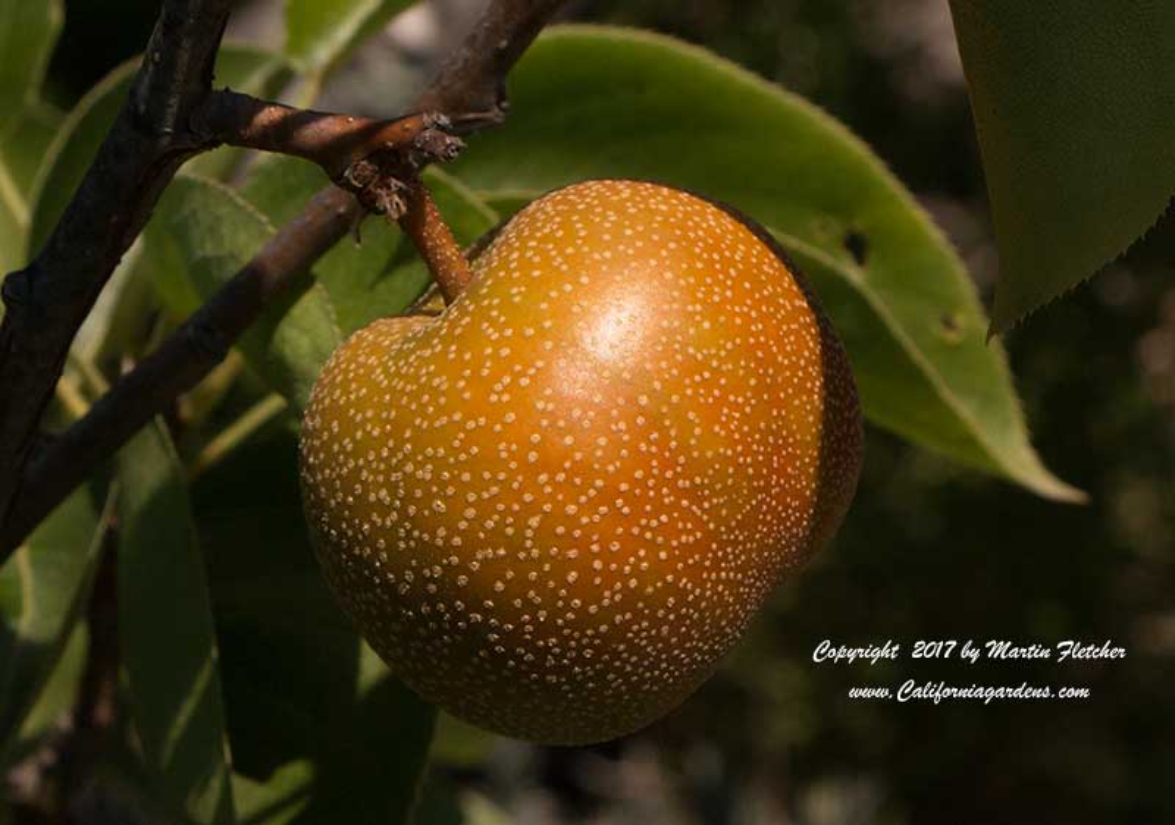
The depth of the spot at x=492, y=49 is 0.278 m.
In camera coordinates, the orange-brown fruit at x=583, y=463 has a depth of 0.268 m.
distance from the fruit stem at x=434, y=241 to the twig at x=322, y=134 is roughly 0.027 m
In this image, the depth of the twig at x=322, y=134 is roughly 0.262 m.
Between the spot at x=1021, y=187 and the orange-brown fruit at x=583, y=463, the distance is 0.058 m.
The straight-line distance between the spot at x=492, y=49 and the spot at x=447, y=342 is 0.034 m.
